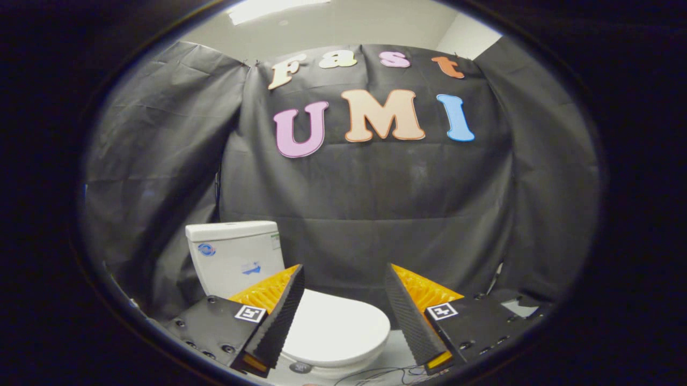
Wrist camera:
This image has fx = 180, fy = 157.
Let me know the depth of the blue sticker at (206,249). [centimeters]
33.3 cm
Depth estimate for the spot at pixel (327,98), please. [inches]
27.3 in
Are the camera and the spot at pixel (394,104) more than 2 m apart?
no
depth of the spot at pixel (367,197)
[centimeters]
71.3 cm
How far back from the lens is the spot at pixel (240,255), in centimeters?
43.9 cm
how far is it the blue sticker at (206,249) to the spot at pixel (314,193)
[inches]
19.9 in
